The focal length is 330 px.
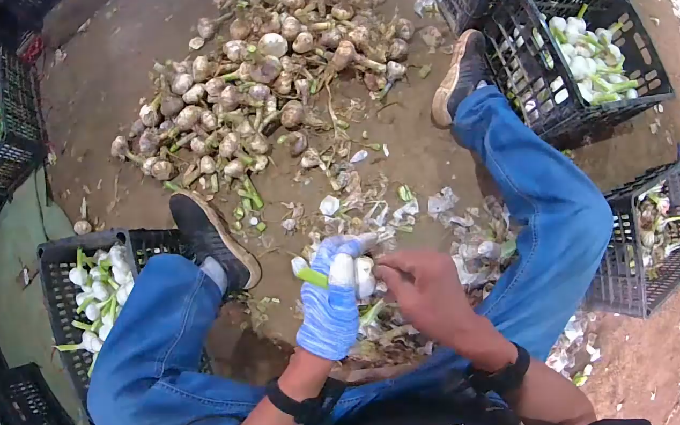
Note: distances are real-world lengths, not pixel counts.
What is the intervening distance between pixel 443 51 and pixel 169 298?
0.801 metres

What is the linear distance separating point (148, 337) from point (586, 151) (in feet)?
3.627

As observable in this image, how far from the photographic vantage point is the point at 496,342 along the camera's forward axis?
0.307 meters

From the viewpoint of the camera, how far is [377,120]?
2.392 ft

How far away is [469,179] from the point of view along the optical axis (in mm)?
709

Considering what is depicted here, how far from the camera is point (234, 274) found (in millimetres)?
637

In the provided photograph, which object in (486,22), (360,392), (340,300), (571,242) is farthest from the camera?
(486,22)

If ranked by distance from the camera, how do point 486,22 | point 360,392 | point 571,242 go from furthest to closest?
point 486,22 > point 360,392 > point 571,242

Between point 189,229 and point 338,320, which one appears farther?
point 189,229

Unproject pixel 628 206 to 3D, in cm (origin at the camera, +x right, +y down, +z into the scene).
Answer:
(61.4, 0.9, 50.1)

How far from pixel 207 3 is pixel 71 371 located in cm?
104.2

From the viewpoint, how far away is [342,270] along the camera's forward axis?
0.323 metres

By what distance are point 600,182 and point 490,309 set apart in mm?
632

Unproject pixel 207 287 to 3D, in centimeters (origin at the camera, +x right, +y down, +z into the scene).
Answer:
(-24.2, 14.2, 56.6)

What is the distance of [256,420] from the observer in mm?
332

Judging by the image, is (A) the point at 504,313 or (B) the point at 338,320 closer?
(B) the point at 338,320

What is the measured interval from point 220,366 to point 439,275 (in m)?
0.627

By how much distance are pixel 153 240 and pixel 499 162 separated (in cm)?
68.8

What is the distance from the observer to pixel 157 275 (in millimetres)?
505

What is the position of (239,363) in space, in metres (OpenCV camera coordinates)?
(-0.232, 0.363, 0.701)

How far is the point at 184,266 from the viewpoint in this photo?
0.559m

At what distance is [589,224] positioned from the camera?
1.283ft
